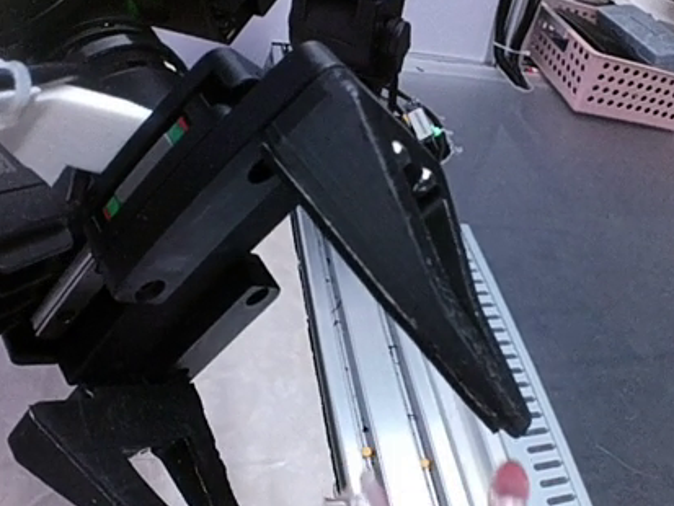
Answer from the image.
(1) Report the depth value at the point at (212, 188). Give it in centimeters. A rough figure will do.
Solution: I'd say 11 centimeters.
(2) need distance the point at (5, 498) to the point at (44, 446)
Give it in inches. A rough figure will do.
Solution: Approximately 6 inches.
